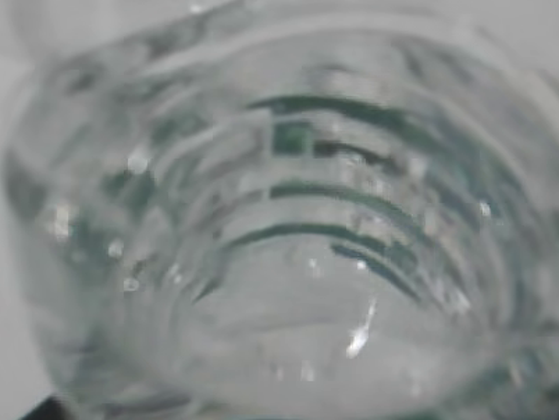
Depth of point x=519, y=56 from the viewer? Roughly is fine. Tell me briefly.
Looks like 298 millimeters.
Estimate the camera's range to point x=2, y=20. Roughly is fine. Tell me briefly.
349 millimeters.
Please report the distance between the lens and point x=452, y=11. Roughly is fine. Tell me briefly.
Around 294 millimeters.
How distant is point x=540, y=84 from point x=452, y=11? Roughly is fine. Tell me briefly.
Roughly 52 millimeters.
how far away is point x=259, y=31 from the camera in this shot
Roughly is fine. Tell me briefly.
318 millimeters.
Estimate the camera's range to point x=540, y=84. Roughly is fine. Tell me briefly.
302 millimeters.
How far are point x=259, y=31 and point x=442, y=102 from each other? Roughly is fine. Tell me briefly.
Just about 91 millimeters.
